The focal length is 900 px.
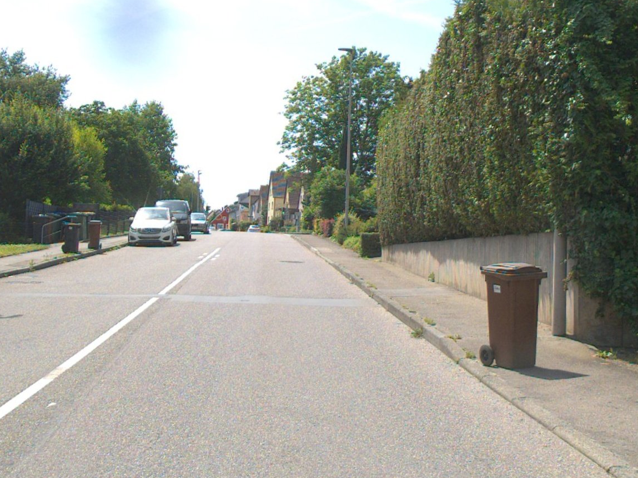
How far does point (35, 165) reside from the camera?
36.8m

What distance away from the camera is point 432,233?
18962 millimetres

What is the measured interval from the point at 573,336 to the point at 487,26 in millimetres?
4313

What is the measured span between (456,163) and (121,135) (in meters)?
61.1

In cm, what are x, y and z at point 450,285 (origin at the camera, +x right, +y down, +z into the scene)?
(245, 83, 1681)

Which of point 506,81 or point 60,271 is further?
point 60,271

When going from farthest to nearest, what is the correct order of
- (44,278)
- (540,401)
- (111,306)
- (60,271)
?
(60,271)
(44,278)
(111,306)
(540,401)

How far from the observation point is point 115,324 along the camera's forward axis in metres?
11.6

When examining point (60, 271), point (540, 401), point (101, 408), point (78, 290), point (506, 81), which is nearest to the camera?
point (101, 408)

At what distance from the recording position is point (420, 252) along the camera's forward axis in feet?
66.4

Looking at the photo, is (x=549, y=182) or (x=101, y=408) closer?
(x=101, y=408)

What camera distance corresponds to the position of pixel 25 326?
11.3m

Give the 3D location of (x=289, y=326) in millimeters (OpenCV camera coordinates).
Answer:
(-395, 1107, 12003)

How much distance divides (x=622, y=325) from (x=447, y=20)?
6.19m

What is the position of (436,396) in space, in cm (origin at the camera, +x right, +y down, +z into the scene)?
(98, 126, 761)

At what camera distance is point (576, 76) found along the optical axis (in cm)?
963

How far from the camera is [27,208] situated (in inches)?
1463

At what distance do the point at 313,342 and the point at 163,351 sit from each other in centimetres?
192

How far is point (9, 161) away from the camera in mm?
36393

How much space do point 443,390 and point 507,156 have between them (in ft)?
15.8

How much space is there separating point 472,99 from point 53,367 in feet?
23.8

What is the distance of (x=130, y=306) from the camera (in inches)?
543
